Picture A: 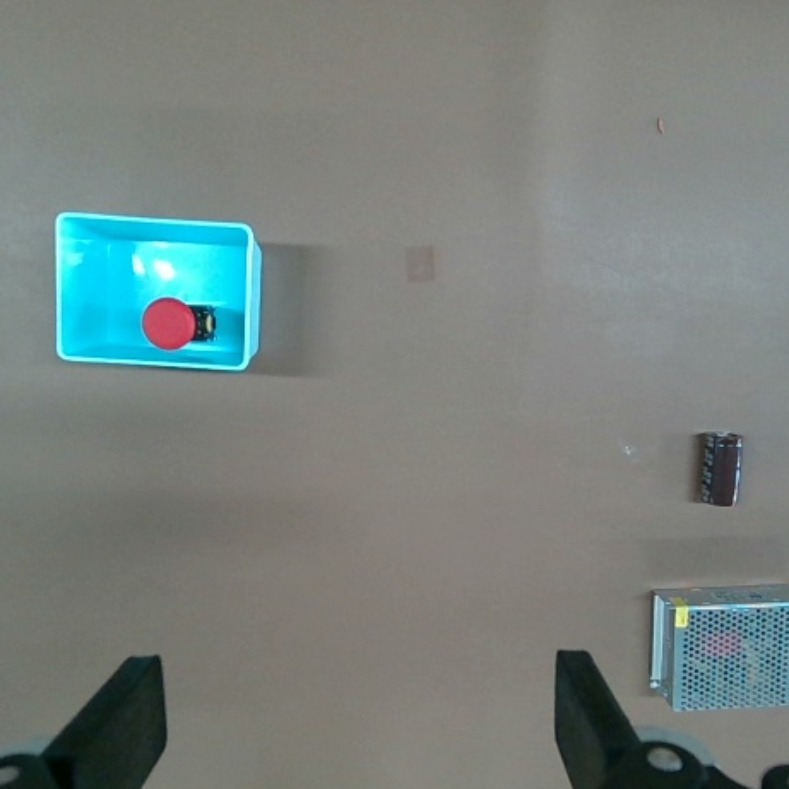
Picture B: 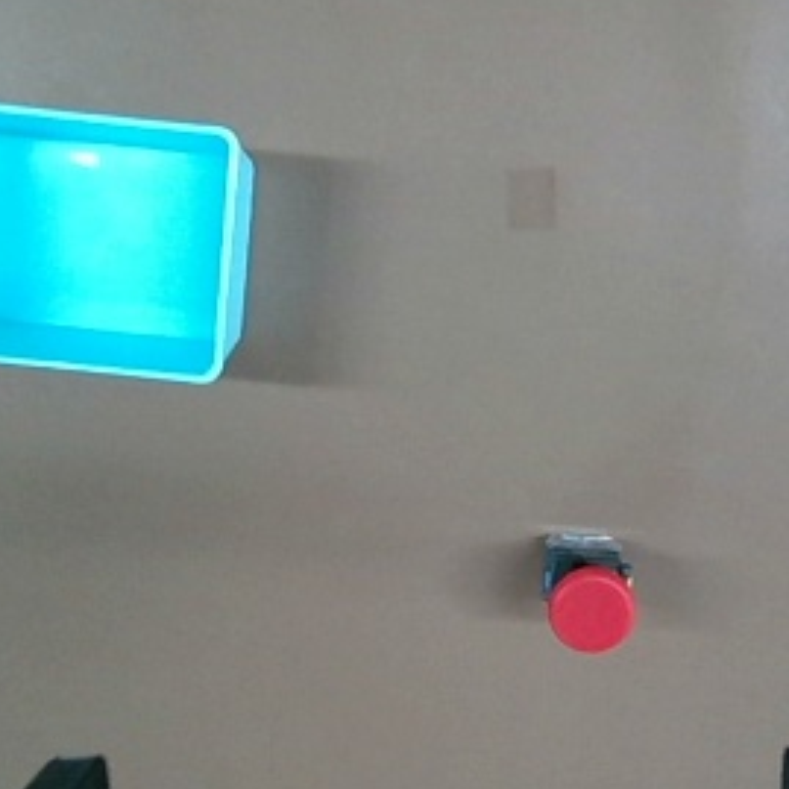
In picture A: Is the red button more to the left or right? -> left
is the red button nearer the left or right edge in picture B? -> right
